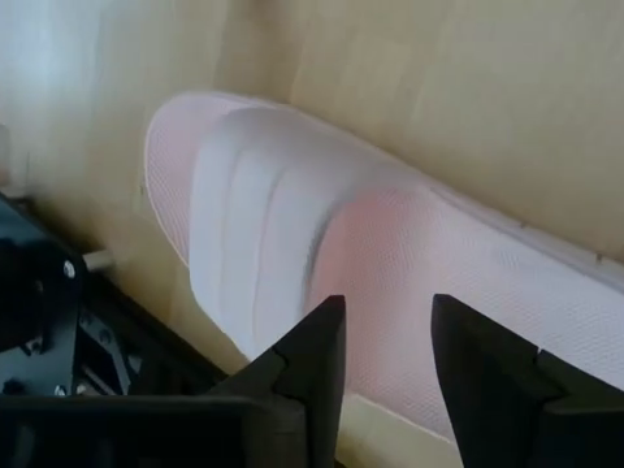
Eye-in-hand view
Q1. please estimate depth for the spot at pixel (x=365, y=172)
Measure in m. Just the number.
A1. 0.122

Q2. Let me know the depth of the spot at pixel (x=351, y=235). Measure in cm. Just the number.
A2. 15.8

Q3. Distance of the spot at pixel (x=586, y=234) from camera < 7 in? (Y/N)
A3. Y

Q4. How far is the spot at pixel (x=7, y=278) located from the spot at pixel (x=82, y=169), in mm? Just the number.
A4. 83

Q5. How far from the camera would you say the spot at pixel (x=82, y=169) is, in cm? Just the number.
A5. 27.9

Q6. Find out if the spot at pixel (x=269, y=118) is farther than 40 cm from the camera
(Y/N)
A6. N

